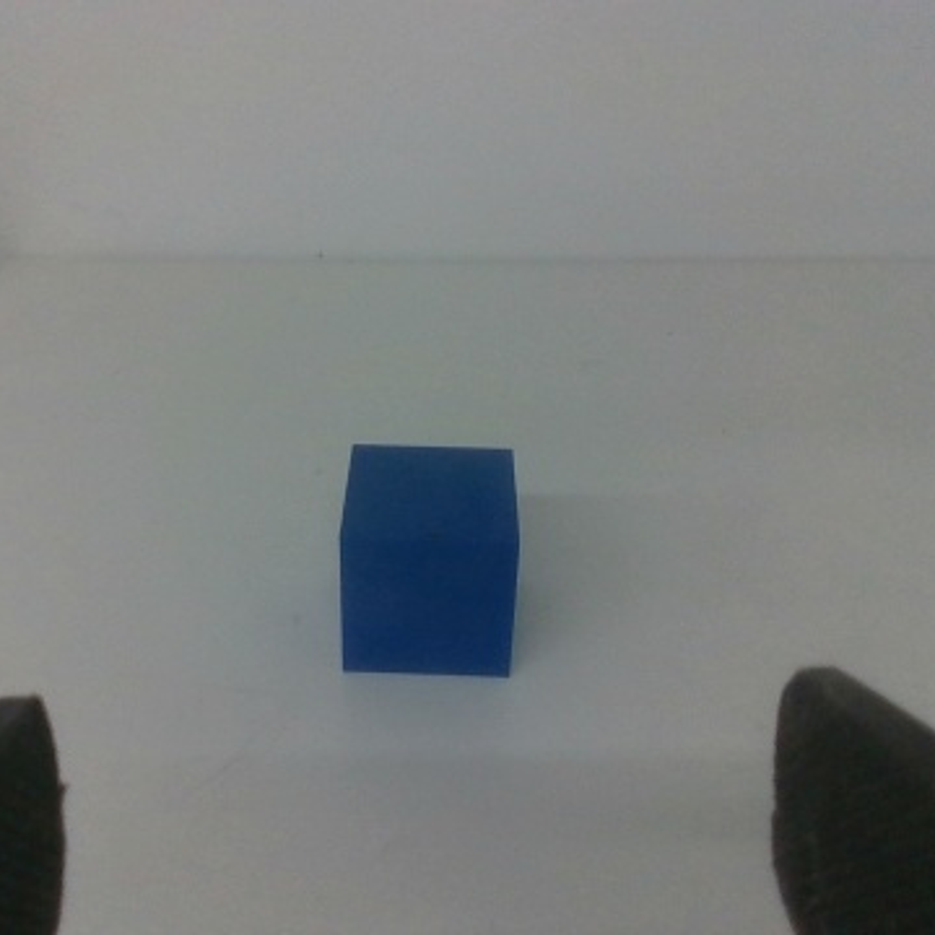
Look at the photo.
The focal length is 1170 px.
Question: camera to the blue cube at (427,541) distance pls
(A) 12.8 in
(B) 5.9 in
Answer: A

